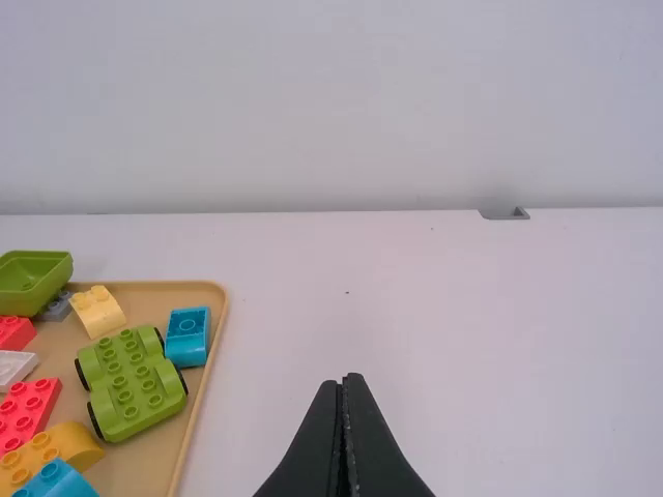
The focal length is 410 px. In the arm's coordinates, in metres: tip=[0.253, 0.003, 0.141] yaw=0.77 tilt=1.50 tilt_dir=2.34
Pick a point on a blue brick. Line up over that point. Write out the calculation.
Blue brick: pixel (188, 333)
Going straight down, the gripper lands: below the image
Error right in the image ≈ -0.127 m
Error up in the image ≈ 0.189 m
Image right, in the arm's axes = (cos(yaw), sin(yaw)) = (cos(0.77), sin(0.77)) = (0.718, 0.696)
Image up, in the arm's axes = (-sin(yaw), cos(yaw)) = (-0.696, 0.718)
Move = error right * image right + error up * image up = -0.127 * (0.718, 0.696) + 0.189 * (-0.696, 0.718) = (-0.223, 0.047) m
New position = tip + move = (0.253, 0.003) + (-0.223, 0.047) = (0.030, 0.050) m
Distance to move = sqrt((-0.223)^2 + 0.047^2) = 0.228 m
Lined up already (within 0.02 m)? 0.228 >= 0.02, so no
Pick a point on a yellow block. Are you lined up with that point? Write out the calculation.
Yellow block: pixel (97, 310)
Going straight down, the gripper lands: below the image
Error right in the image ≈ -0.218 m
Error up in the image ≈ 0.219 m
Image right, in the arm's axes = (cos(yaw), sin(yaw)) = (cos(0.77), sin(0.77)) = (0.718, 0.696)
Image up, in the arm's axes = (-sin(yaw), cos(yaw)) = (-0.696, 0.718)
Move = error right * image right + error up * image up = -0.218 * (0.718, 0.696) + 0.219 * (-0.696, 0.718) = (-0.309, 0.006) m
New position = tip + move = (0.253, 0.003) + (-0.309, 0.006) = (-0.056, 0.009) m
Distance to move = sqrt((-0.309)^2 + 0.006^2) = 0.309 m
Lined up (within 0.02 m)? 0.309 >= 0.02, so no
